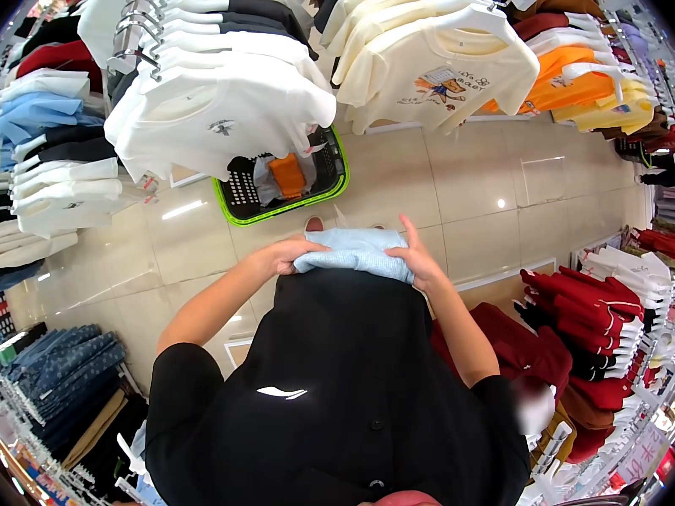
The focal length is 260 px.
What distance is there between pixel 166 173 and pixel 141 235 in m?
1.33

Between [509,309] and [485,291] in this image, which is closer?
[509,309]

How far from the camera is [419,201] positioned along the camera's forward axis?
1.46 metres

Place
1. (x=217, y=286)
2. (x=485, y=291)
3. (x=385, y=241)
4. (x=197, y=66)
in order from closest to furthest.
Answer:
(x=197, y=66), (x=217, y=286), (x=385, y=241), (x=485, y=291)

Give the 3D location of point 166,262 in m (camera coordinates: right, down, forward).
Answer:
(-1.149, 0.057, 1.488)

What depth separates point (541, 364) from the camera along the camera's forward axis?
20.37 inches

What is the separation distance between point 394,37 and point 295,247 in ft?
1.37

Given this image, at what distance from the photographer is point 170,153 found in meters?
0.46

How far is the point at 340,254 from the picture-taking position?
18.63 inches

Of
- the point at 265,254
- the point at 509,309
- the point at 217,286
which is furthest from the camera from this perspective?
the point at 509,309

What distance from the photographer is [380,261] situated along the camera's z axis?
18.81 inches

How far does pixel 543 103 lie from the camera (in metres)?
0.70

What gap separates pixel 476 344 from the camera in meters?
0.40

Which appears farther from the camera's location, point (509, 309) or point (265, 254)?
point (509, 309)

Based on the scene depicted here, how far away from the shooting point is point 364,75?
0.42 meters

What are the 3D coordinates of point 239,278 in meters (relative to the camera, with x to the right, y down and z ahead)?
(-0.168, 0.043, 0.425)

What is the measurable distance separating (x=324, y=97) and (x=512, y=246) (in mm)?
1637

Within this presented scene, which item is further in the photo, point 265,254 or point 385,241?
point 385,241

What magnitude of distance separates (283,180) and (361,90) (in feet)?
2.95

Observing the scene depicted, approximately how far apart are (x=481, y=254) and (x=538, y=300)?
0.63 m

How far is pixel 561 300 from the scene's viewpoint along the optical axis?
0.63m

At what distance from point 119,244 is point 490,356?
7.211ft

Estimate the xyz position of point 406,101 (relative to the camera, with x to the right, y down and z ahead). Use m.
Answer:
(0.201, -0.438, 0.645)
